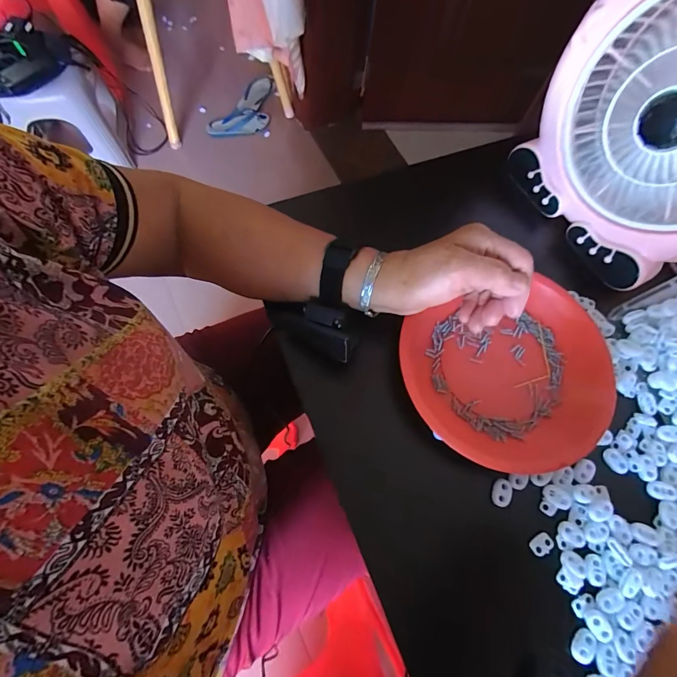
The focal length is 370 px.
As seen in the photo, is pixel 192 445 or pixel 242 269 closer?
pixel 192 445

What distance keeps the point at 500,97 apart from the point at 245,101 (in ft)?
3.34

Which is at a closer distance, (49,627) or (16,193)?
(49,627)

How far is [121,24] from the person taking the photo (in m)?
1.38

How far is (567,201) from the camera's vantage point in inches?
16.18

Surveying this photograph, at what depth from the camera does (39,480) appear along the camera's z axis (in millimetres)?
177

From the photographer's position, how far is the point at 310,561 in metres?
0.36

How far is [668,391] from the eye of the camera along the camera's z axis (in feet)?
1.14

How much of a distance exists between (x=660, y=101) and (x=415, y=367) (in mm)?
290

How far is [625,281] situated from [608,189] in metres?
0.10

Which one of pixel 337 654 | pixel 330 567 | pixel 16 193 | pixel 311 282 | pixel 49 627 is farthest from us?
pixel 337 654

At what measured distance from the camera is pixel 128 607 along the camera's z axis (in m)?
0.18

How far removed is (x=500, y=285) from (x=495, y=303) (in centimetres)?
3.7

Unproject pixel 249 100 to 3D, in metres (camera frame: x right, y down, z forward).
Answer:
(-0.366, -0.975, 1.505)

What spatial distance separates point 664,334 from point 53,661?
1.626 feet

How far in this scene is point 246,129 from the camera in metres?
1.43

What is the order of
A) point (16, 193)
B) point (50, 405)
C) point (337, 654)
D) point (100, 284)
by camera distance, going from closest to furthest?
1. point (50, 405)
2. point (16, 193)
3. point (100, 284)
4. point (337, 654)

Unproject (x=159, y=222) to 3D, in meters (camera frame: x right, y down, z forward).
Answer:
(-0.156, -0.101, 0.319)

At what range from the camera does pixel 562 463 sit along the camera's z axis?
1.006 feet

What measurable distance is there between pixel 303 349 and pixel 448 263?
16.3 cm

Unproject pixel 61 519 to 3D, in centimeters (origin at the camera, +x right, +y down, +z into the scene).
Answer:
(-13.4, 8.7, 17.8)

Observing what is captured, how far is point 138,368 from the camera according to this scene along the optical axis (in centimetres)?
24.5

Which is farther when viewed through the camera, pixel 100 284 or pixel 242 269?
pixel 242 269
